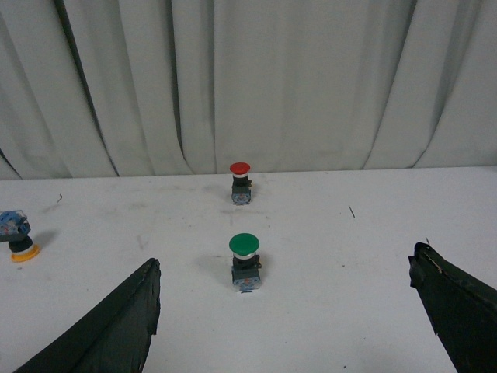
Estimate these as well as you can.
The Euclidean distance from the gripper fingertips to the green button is 29.6 cm.
